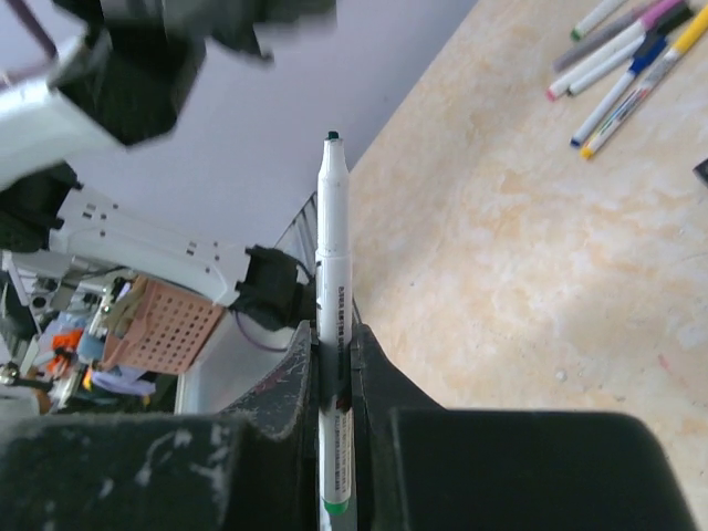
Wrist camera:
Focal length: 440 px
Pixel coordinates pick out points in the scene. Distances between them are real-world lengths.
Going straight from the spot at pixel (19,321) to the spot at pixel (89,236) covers 15.5 inches.
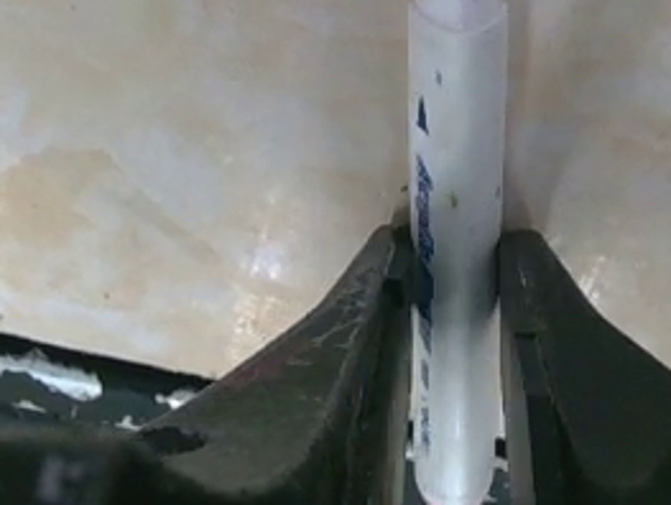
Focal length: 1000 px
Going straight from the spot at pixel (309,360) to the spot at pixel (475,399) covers 2.4 inches.
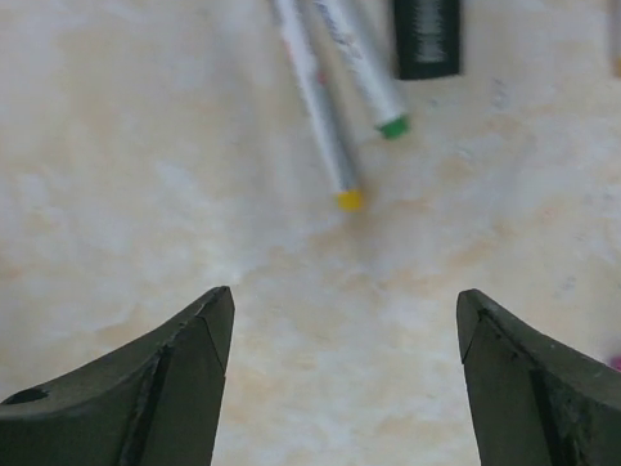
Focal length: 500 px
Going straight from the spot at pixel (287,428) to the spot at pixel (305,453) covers 0.6 inches.
